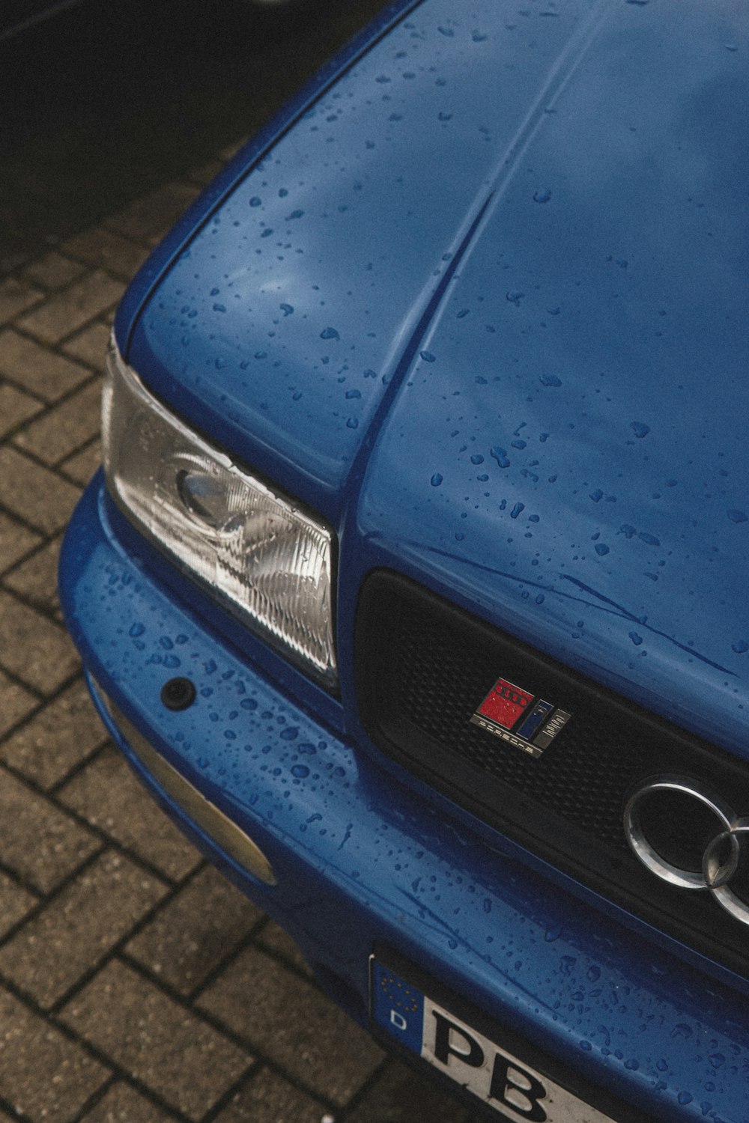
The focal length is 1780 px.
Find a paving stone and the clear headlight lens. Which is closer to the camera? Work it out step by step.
Paving stone: pixel (292, 1023), depth: about 179.7 cm
Clear headlight lens: pixel (220, 521), depth: about 150.1 cm
Depths: 150.1 < 179.7
Closer to the camera: clear headlight lens
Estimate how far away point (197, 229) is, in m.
1.539
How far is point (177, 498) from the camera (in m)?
1.533
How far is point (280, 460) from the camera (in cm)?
139.6
